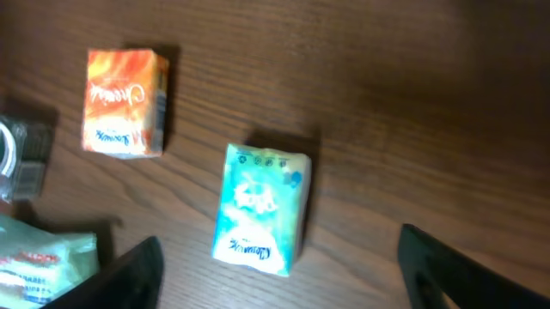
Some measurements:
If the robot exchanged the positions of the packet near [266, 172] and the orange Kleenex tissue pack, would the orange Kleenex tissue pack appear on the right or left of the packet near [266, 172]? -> right
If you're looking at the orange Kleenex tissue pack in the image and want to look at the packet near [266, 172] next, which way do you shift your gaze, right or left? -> right
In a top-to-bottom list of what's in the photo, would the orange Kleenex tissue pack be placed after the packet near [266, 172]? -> no
